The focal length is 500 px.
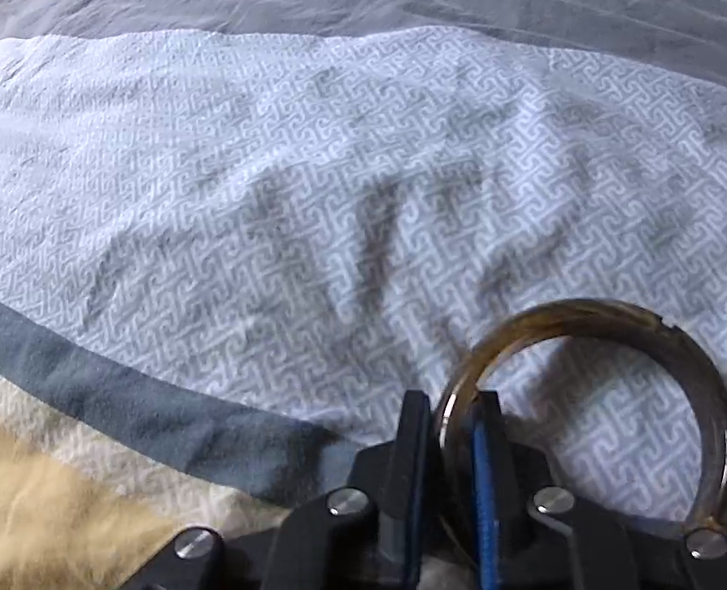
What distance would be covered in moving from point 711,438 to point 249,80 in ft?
0.71

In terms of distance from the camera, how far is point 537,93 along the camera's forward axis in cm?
16.9

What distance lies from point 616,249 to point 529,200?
0.03m

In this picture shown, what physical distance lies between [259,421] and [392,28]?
18.9 centimetres

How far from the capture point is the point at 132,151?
18.7 cm

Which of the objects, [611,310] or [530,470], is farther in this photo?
[611,310]

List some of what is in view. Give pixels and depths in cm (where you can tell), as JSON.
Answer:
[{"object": "bed", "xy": [297, 184], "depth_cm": 15.9}, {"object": "dark bangle", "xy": [716, 419]}]

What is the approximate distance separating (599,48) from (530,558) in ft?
0.71

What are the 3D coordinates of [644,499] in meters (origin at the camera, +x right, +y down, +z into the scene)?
(0.062, 0.048, 0.095)

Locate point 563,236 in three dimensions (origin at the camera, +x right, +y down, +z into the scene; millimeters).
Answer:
(57, -17, 134)

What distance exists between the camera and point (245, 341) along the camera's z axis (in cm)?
13.2

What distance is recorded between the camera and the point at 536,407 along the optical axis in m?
0.11

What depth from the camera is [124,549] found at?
0.11 m

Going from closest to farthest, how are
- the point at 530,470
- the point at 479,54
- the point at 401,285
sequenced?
the point at 530,470 → the point at 401,285 → the point at 479,54

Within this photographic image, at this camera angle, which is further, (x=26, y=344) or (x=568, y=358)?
(x=26, y=344)

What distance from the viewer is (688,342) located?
10.6cm

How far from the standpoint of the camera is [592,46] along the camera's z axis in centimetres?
19.2

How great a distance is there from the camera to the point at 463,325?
0.413ft
